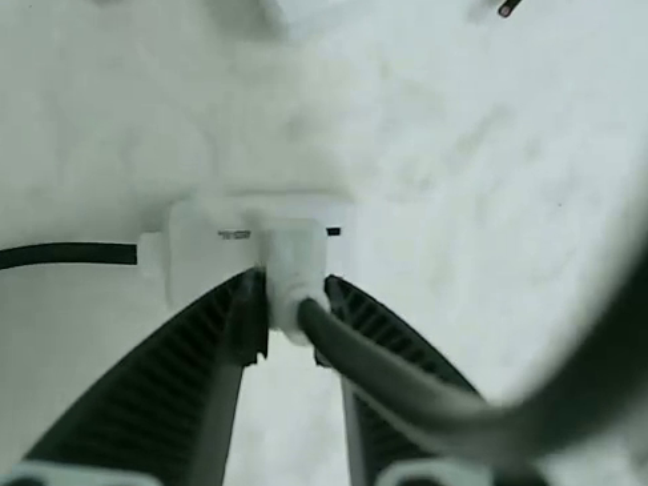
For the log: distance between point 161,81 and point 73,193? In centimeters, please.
4.0 centimeters.

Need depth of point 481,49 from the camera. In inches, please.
6.4 inches.

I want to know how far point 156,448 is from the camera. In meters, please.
0.087 meters.

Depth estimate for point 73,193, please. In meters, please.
0.167 meters.

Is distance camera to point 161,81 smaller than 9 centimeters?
No.

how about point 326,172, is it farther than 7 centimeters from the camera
Yes.

